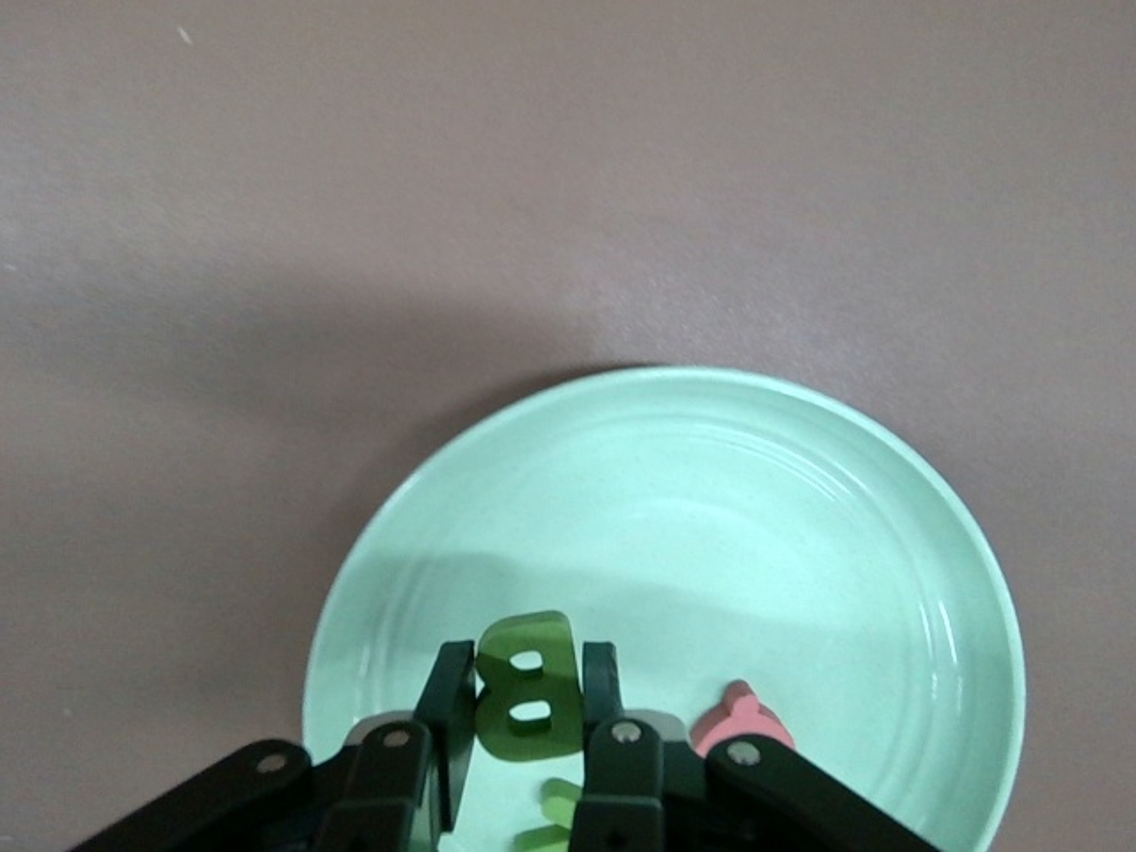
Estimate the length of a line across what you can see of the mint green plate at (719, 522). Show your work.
True span ≈ 17.8 cm
Edge pixels: (359, 541), (1018, 636)
Span in the image = √((1018 - 359)² + (636 - 541)²) = 666 px
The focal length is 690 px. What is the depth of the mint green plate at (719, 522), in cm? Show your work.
Depth = focal length × true span / span in the image = 690 × 17.8 / 666 = 18.4 cm
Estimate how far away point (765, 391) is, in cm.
17.9
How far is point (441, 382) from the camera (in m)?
0.196
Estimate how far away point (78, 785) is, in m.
0.205
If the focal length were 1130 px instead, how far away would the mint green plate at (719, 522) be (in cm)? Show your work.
Depth = focal length × true span / span in the image = 1130 × 17.8 / 666 = 30.2 cm
